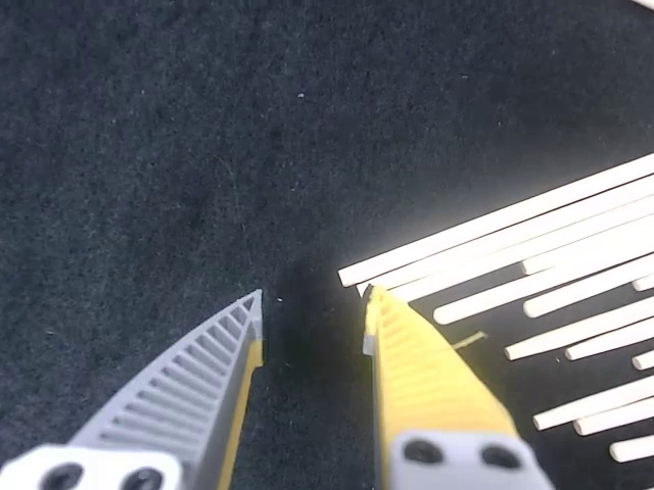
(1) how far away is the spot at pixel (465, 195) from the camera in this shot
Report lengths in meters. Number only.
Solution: 0.145
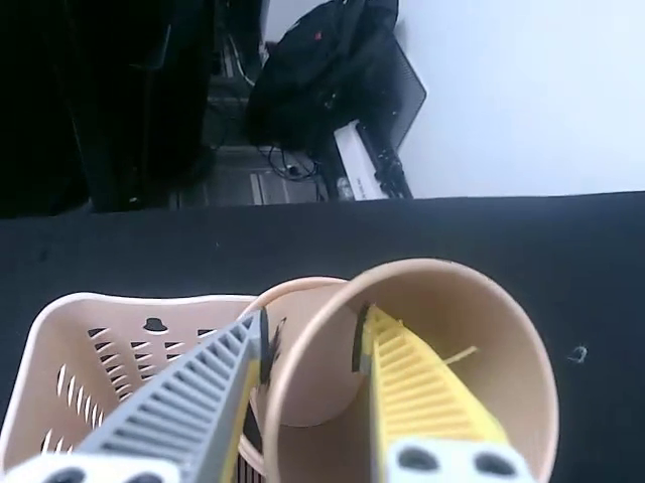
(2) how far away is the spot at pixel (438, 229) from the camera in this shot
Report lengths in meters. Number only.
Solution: 0.451
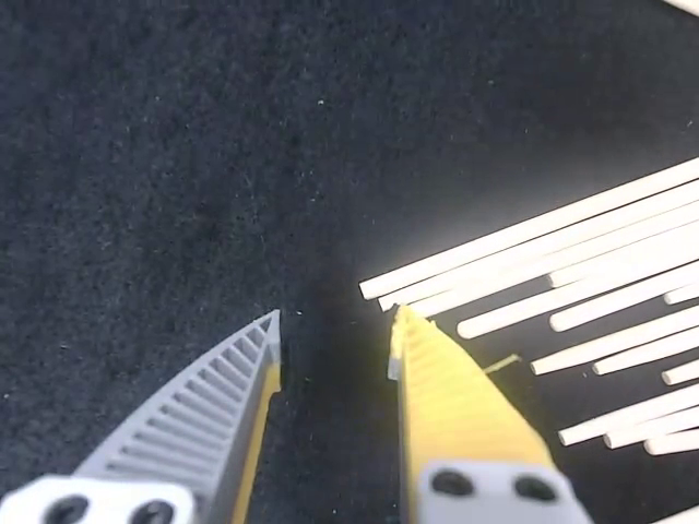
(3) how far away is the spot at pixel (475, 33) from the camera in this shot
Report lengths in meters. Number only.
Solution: 0.147
